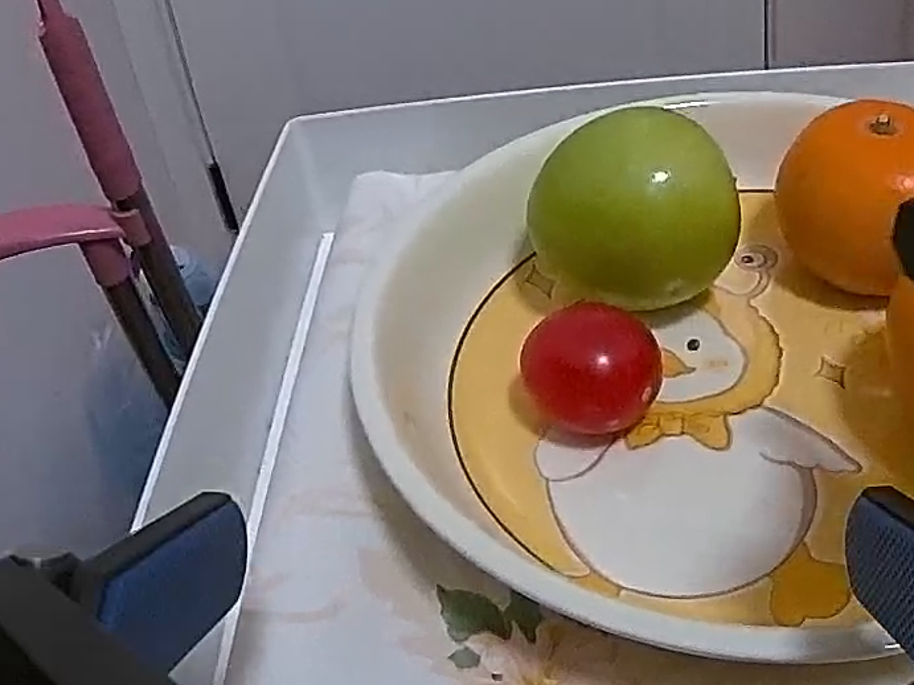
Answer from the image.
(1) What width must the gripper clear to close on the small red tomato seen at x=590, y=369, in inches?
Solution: About 1.3 in.
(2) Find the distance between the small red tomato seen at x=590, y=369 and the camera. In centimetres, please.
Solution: About 22.0 cm.
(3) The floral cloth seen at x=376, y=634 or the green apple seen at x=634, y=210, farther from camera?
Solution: The green apple.
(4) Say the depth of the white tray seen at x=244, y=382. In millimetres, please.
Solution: About 231 mm.
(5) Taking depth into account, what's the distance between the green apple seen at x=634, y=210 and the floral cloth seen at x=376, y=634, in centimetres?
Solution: About 11.6 cm.
